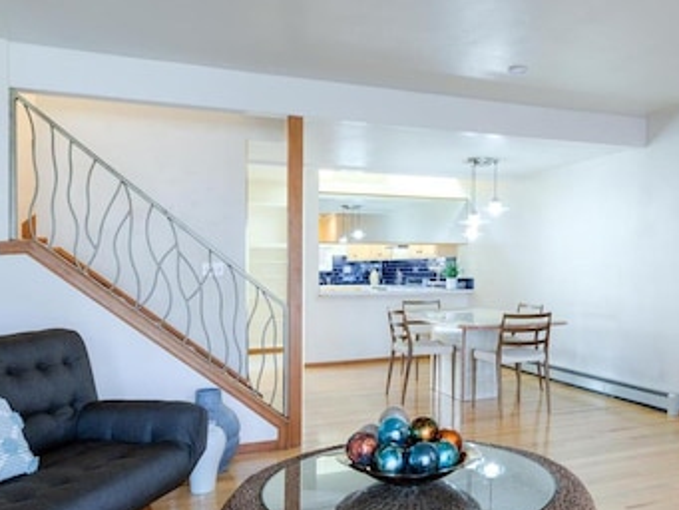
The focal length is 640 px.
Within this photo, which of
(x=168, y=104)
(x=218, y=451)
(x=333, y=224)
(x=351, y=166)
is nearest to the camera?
(x=218, y=451)

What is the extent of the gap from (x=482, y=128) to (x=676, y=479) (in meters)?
2.77

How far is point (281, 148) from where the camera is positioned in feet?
19.1

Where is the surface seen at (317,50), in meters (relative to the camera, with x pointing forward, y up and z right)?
(3.85, 1.14, -0.09)

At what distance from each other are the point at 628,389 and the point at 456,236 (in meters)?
3.66

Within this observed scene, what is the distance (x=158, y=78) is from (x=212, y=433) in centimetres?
212

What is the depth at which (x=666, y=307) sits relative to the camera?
4865mm

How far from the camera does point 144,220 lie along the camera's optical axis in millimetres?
5236

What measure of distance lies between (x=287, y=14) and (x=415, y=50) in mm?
766

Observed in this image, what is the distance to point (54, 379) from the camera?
2.99 metres

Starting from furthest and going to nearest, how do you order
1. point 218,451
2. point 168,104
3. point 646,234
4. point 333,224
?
point 333,224 > point 646,234 > point 168,104 > point 218,451

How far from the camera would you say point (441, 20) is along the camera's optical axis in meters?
3.29

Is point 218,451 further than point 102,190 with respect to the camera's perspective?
No

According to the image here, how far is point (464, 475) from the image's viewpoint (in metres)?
1.97

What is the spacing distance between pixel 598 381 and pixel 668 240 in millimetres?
1489

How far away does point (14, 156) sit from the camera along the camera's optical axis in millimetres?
3981

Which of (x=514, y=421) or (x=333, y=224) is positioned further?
(x=333, y=224)

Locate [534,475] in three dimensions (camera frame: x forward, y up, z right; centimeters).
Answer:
(192, -71, 62)

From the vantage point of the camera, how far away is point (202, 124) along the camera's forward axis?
17.7 feet

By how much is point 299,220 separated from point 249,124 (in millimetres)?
1472

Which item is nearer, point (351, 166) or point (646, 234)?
point (646, 234)

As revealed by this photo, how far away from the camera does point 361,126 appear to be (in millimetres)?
4646

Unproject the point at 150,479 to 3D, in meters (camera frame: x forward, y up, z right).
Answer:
(2.49, -0.86, -0.70)
